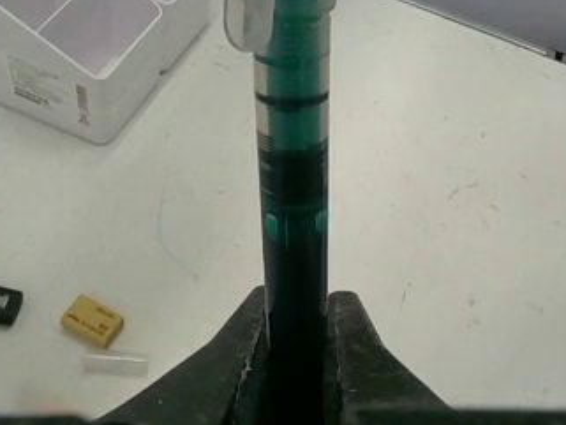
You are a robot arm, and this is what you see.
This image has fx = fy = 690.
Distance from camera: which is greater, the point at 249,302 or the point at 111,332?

The point at 111,332

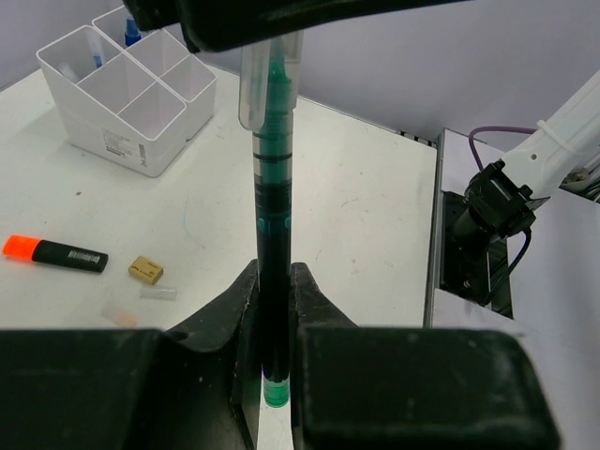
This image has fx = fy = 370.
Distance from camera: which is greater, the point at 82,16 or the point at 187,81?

The point at 82,16

